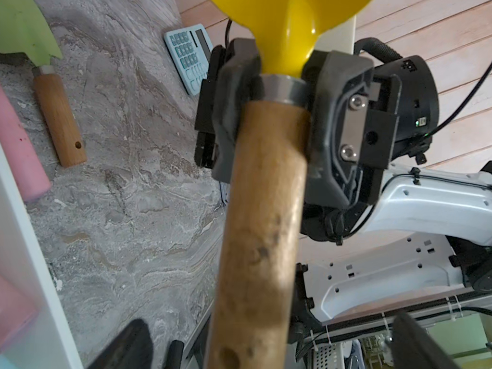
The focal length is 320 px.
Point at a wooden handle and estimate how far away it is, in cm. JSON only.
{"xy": [249, 326], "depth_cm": 8.0}
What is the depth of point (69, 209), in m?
0.295
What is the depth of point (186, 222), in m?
0.472
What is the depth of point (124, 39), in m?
0.463
